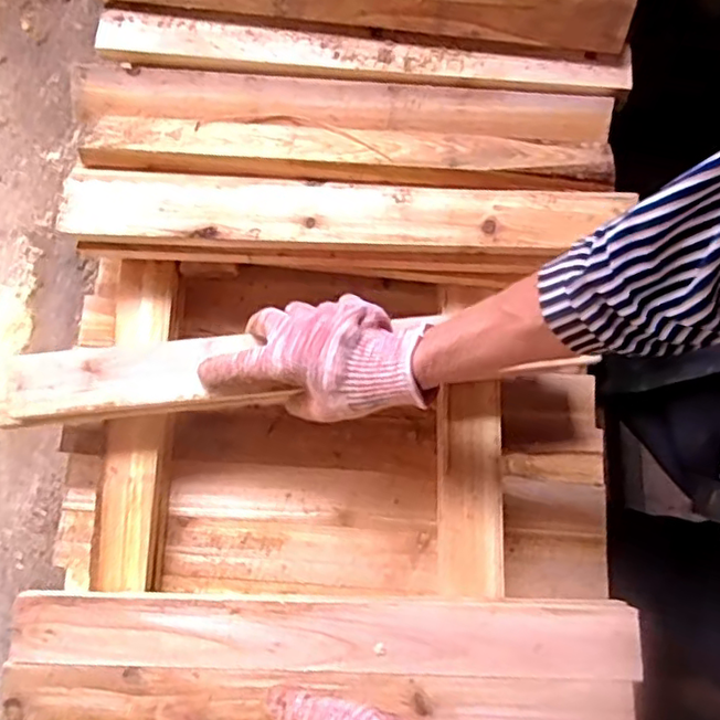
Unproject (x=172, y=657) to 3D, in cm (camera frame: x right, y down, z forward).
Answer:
(-14.7, 23.4, 51.9)

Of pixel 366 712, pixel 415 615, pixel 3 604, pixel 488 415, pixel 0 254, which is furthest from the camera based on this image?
pixel 0 254

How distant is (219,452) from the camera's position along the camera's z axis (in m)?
0.632

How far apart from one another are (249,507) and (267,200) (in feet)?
0.918

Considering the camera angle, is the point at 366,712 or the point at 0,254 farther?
the point at 0,254

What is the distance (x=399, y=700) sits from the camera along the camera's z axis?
0.509 metres

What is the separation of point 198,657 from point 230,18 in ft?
1.873

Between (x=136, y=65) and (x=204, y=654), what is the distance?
542 millimetres

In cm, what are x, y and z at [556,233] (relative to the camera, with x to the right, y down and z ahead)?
(16.6, -10.7, 56.0)

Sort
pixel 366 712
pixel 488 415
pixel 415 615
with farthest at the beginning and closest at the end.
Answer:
pixel 488 415 > pixel 415 615 > pixel 366 712

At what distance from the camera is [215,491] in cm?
62.2

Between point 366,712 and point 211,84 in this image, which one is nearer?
point 366,712

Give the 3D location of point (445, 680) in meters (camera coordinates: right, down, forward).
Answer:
(0.066, 0.248, 0.511)

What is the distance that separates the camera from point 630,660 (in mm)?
507

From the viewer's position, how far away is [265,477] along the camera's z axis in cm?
62.2

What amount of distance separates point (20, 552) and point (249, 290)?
85.7 centimetres

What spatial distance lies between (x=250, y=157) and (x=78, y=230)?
0.162 meters

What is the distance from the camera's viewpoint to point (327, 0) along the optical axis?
614 mm

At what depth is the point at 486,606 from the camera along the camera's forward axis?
0.523 meters

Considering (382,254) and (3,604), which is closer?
(382,254)

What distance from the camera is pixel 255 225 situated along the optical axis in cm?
57.0

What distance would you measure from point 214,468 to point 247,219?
0.772ft

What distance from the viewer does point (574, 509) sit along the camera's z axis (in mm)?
604
